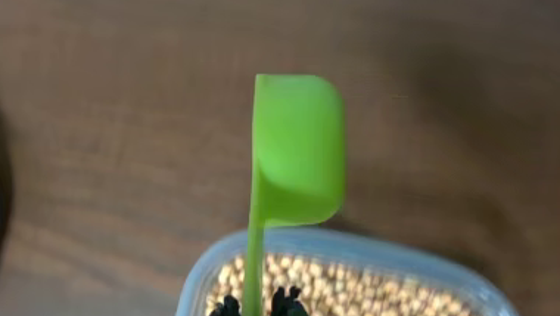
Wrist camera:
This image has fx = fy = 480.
Along the camera's viewing axis, the point at column 420, row 263 is 23 cm out.
Relative to the camera, the point at column 50, row 197 sits at a depth of 32 cm.
In this image, the depth of the point at column 495, row 220 is roughly 30 cm.
